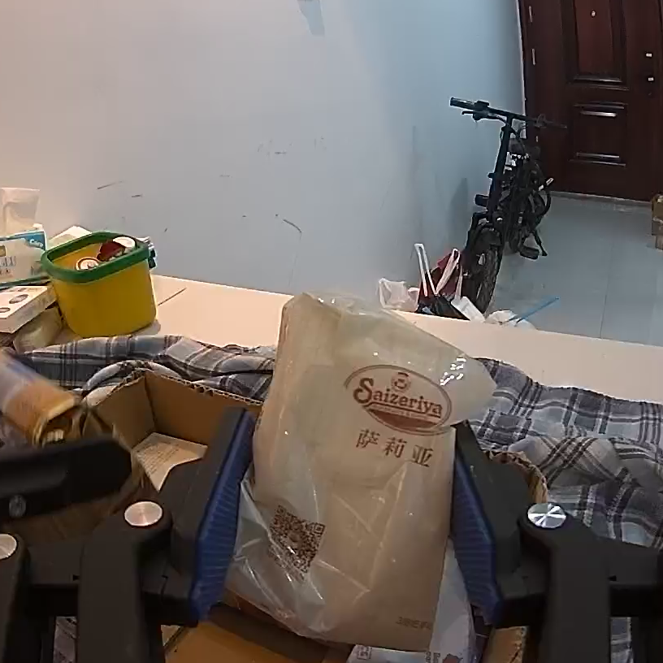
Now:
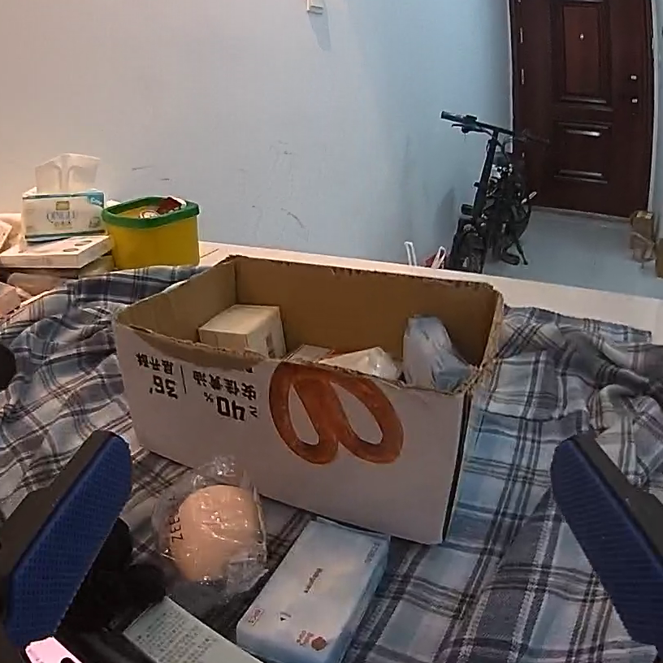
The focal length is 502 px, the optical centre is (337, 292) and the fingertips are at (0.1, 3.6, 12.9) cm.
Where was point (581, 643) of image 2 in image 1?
out of view
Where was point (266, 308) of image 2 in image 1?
[191, 444]
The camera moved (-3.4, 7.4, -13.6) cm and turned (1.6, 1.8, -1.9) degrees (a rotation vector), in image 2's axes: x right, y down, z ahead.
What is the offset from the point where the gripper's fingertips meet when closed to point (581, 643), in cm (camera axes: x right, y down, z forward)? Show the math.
Match in image 1: out of view, so can't triangulate
Estimated depth ≈ 15.8 cm
Right of the camera ≈ 10.6 cm
Down from the camera ≈ 15.2 cm
Offset = (right, down, depth) - fingertips = (10.6, 15.2, 15.8) - (0.1, 3.6, 12.9) = (10.5, 11.6, 2.9) cm
Would the fingertips close on that exact spot? no
